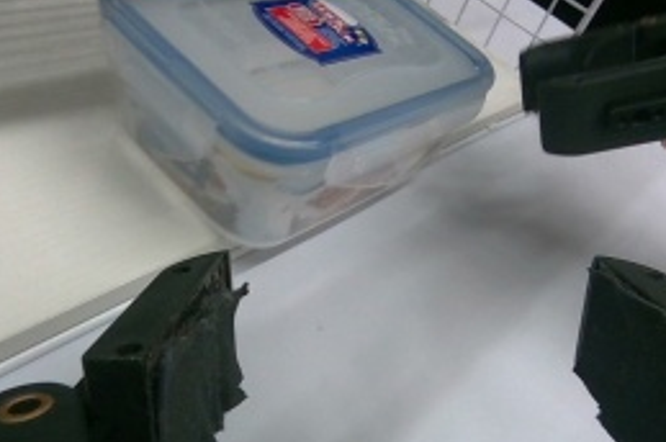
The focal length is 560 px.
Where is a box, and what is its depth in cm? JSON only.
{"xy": [302, 80], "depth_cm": 16.9}
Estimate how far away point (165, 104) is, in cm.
16.3
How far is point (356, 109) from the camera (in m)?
0.169
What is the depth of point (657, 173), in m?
0.353
